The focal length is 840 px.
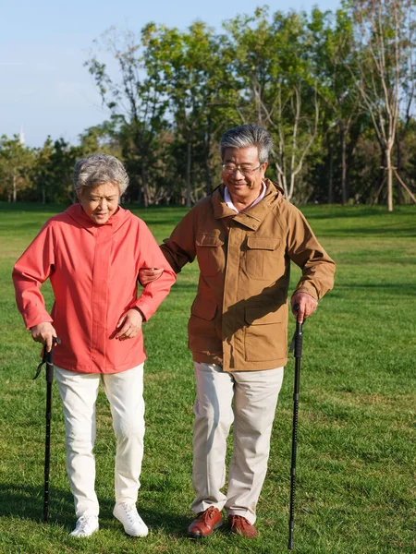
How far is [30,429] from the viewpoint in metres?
6.13

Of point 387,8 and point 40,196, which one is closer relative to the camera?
point 387,8

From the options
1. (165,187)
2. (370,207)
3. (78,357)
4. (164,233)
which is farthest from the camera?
(165,187)

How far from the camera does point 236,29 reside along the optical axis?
47.8 m

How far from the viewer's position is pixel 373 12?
40594 millimetres

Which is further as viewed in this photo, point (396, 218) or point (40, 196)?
point (40, 196)

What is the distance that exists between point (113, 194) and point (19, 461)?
2220 mm

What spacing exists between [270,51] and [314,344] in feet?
132

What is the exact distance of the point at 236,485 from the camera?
4332mm

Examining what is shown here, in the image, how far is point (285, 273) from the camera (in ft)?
14.3

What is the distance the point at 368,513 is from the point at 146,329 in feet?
21.8

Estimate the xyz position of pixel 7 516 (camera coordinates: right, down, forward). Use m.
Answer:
(-1.06, 1.27, 4.46)

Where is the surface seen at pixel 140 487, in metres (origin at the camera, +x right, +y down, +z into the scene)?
(-0.40, 1.25, 5.00)

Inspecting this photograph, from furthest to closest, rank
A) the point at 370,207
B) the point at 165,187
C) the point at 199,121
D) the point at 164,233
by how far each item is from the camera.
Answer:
1. the point at 165,187
2. the point at 199,121
3. the point at 370,207
4. the point at 164,233

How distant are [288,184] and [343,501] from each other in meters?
50.2

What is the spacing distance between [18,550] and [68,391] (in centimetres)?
79

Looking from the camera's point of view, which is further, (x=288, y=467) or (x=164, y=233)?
(x=164, y=233)

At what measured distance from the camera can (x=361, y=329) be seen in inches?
426

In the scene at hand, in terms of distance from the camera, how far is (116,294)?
4.12m

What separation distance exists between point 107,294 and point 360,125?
54.5m

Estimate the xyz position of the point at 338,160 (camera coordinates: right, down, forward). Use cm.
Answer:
(913, -816, 5878)

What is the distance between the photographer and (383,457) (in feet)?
18.2

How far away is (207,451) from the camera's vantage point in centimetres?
425
